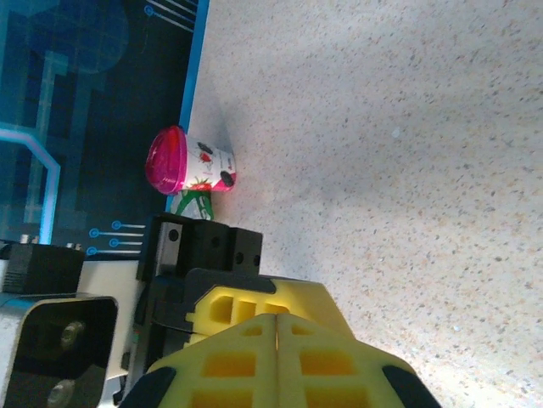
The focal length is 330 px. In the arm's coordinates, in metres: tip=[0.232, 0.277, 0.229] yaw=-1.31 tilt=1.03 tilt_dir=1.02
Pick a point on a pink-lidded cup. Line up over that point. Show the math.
Pink-lidded cup: pixel (181, 163)
Where the gripper would land: (510, 297)
Error right in the picture ~ -0.319 m
Error up in the picture ~ 0.163 m
Picture right, in the arm's axes = (cos(yaw), sin(yaw)) = (cos(-1.31), sin(-1.31)) = (0.258, -0.966)
Picture up, in the arm's axes = (-sin(yaw), cos(yaw)) = (0.966, 0.258)
Move = error right * picture right + error up * picture up = -0.319 * (0.258, -0.966) + 0.163 * (0.966, 0.258) = (0.075, 0.350) m
Goal = tip + move = (0.232, 0.277) + (0.075, 0.350) = (0.307, 0.627) m
Distance to move = sqrt(0.075**2 + 0.350**2) = 0.358 m
Lined up before the move (within 0.02 m)? 0.358 >= 0.02, so no
